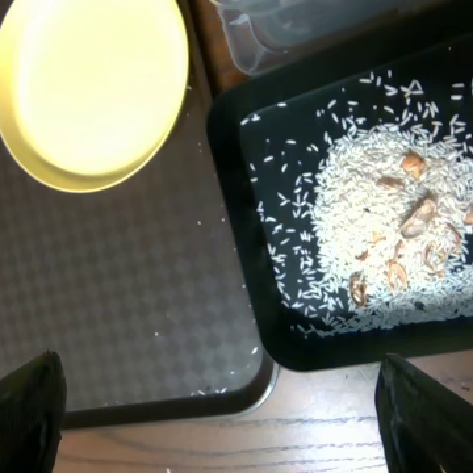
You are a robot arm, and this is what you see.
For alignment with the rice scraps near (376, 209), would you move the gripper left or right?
right
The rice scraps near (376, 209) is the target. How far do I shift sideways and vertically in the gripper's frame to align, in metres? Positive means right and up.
[0.103, -0.029]
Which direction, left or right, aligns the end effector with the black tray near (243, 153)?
right
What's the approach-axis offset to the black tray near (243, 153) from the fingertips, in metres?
0.235
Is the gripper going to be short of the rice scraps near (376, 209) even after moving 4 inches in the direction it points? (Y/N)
Y
